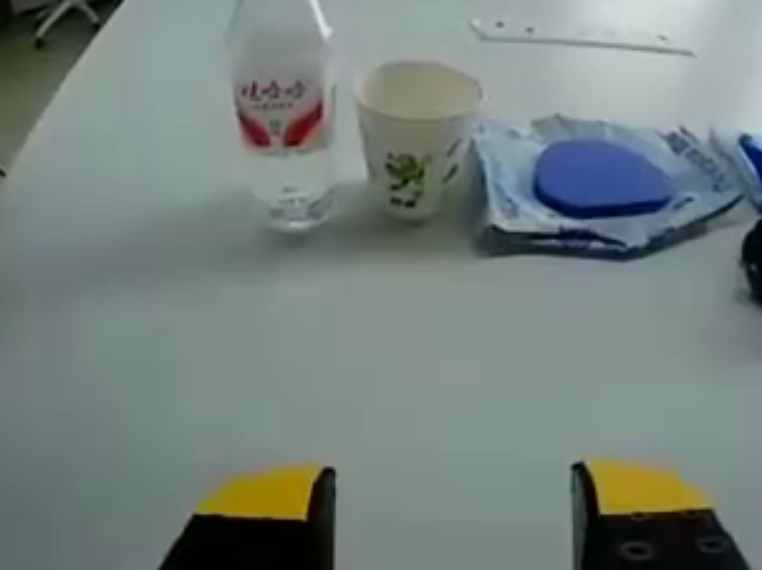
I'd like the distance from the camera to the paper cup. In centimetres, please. 28 cm
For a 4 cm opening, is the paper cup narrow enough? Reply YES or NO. NO
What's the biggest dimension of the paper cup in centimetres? 10 cm
